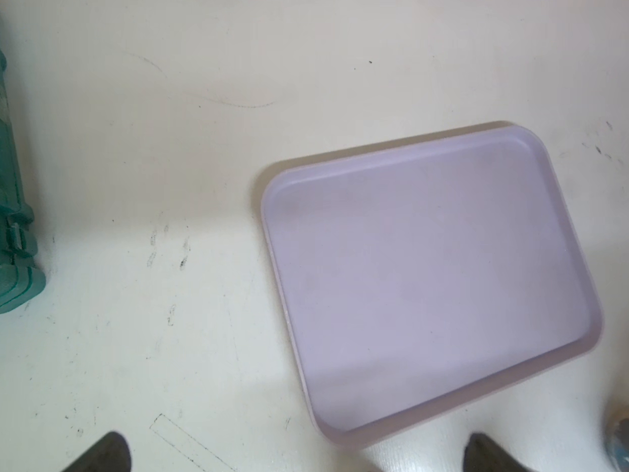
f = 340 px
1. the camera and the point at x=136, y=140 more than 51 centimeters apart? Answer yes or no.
no
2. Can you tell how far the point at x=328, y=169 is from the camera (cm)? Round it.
Looks like 31 centimeters.
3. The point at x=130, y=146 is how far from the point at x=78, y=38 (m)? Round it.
Approximately 0.10 meters.
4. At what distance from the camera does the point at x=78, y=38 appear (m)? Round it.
Somewhere near 0.29 meters.
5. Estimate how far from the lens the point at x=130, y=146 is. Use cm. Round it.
It's roughly 28 centimeters from the lens.
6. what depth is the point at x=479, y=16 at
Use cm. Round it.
The depth is 41 centimeters.
